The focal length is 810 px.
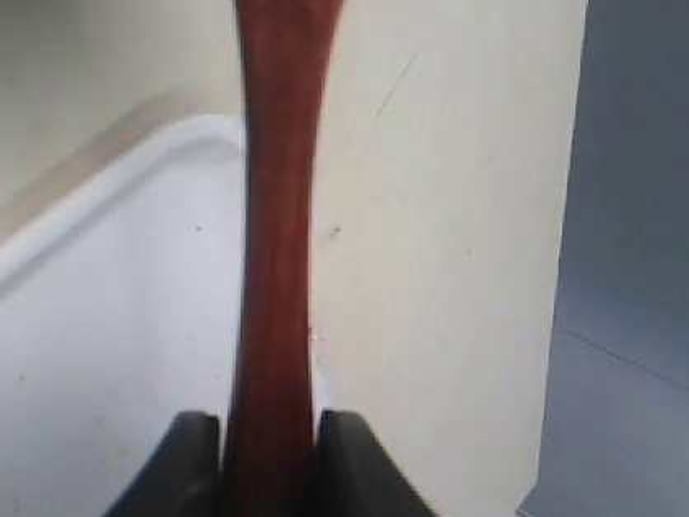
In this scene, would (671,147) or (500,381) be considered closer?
(500,381)

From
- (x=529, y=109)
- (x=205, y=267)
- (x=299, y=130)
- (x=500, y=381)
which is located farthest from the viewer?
(x=500, y=381)

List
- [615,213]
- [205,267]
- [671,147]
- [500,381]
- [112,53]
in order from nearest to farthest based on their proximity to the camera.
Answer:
[112,53]
[205,267]
[500,381]
[671,147]
[615,213]

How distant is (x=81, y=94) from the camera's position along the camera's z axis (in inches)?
7.32

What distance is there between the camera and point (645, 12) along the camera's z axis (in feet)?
2.06

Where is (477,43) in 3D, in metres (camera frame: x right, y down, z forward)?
(0.050, -0.082, 0.318)

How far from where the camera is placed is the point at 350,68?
26.2 centimetres

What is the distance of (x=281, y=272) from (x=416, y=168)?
0.23 m

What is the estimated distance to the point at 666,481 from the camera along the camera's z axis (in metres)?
0.93

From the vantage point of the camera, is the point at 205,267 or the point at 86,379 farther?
the point at 205,267

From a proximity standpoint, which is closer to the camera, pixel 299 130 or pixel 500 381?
pixel 299 130

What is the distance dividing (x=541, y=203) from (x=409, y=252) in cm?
12.1

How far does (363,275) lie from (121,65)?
0.16 meters

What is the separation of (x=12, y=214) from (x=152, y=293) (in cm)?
5.4

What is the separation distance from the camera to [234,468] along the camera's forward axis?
104 mm

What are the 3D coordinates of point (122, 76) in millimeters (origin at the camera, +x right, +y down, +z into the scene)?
(-54, -44, 193)

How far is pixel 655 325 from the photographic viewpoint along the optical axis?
847 mm

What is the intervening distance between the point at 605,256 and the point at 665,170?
0.13 meters

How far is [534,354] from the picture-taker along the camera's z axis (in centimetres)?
53.9

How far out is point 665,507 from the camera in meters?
0.95

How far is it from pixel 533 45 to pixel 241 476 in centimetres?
29.3

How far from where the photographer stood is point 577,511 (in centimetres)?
103.5

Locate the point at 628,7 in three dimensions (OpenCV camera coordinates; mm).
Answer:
(211, -188, 633)
